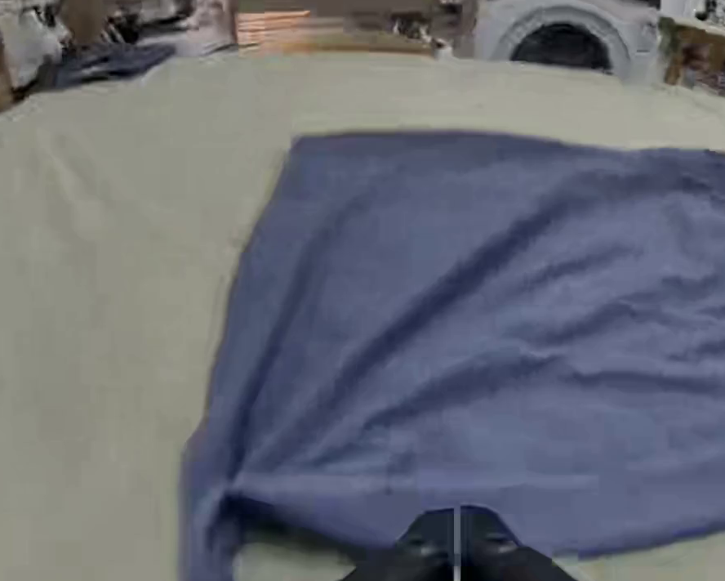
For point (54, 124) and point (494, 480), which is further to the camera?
point (54, 124)

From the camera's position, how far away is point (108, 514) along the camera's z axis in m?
0.18

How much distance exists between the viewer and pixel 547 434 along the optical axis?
0.699 ft

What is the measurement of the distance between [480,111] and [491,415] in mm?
491

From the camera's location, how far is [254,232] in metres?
0.35

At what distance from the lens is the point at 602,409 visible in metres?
0.22

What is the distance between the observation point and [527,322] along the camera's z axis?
26.3 cm

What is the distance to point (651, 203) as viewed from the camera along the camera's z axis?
1.172 ft

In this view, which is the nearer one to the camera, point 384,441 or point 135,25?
point 384,441

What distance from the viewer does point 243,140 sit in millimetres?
506

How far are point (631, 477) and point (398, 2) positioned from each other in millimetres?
1558

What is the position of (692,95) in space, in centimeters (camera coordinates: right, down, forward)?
(73.6, -46.7, 82.2)

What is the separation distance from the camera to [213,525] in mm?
183

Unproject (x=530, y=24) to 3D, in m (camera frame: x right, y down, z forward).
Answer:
(0.476, -0.821, 1.204)

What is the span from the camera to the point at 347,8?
1.40m

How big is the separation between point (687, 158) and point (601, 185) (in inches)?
5.68

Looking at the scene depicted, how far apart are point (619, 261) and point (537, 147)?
0.569 feet

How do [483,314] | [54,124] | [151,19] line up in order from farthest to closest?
[151,19] > [54,124] > [483,314]

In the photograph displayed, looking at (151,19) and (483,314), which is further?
(151,19)

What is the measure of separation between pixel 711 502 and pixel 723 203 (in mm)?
341

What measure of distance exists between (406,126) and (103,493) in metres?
0.48

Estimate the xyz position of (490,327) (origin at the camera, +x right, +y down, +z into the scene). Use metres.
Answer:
(0.075, 0.022, 0.265)

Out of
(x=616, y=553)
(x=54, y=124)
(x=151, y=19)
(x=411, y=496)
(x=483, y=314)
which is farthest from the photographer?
(x=151, y=19)
